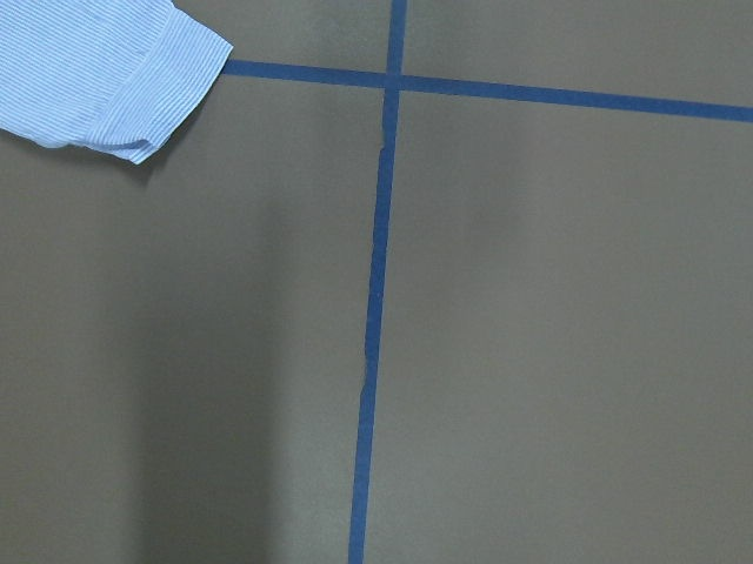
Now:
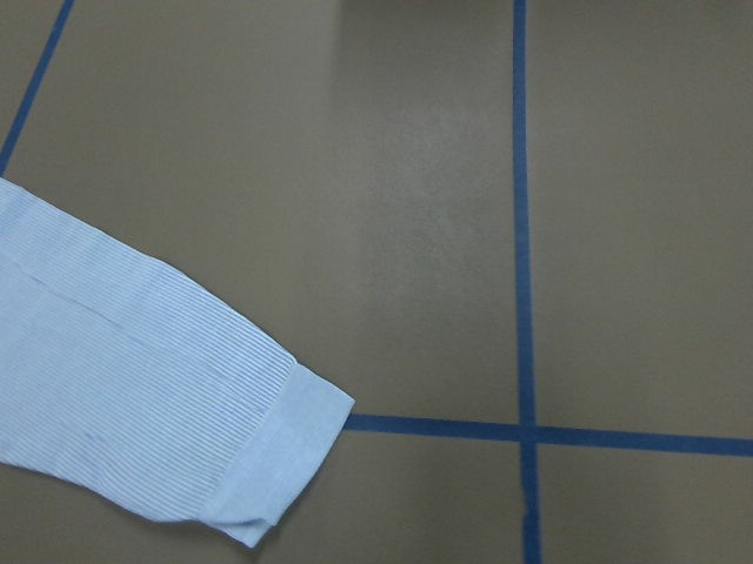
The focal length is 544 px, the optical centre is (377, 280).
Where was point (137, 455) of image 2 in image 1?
[22, 89]
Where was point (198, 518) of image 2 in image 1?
[85, 140]
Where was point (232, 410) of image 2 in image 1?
[112, 51]
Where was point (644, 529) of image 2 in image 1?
[481, 162]
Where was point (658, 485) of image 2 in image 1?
[499, 128]
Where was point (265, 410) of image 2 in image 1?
[145, 52]
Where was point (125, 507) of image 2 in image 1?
[16, 134]
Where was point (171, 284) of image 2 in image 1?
out of view
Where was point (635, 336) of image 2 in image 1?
out of view
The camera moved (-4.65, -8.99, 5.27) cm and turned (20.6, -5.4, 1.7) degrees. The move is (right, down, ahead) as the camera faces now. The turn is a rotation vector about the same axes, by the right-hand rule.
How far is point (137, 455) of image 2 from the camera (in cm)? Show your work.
In image 1: (22, 89)
Lens distortion: small
Without the rotation = (22, 89) rotated by (-20.6, 5.4, -1.7) degrees = (105, 305)
Disparity in y = 305 - 455 = -150 px
Pixels from centre = 305 - 280 = 25 px
Depth = (focal length × move down - pixels from centre × move ahead) / disparity = (544 × (-8.99) - 25 × 5.27) / (-150) = (-4890.56 - 131.75) / (-150) = -5022.31 / (-150) = 33.5 cm
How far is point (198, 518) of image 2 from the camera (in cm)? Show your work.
In image 1: (85, 140)
Lens distortion: small
Without the rotation = (85, 140) rotated by (-20.6, 5.4, -1.7) degrees = (153, 348)
Disparity in y = 348 - 518 = -170 px
Pixels from centre = 348 - 280 = 68 px
Depth = (focal length × move down - pixels from centre × move ahead) / disparity = (544 × (-8.99) - 68 × 5.27) / (-170) = (-4890.56 - 358.36) / (-170) = -5248.92 / (-170) = 30.9 cm
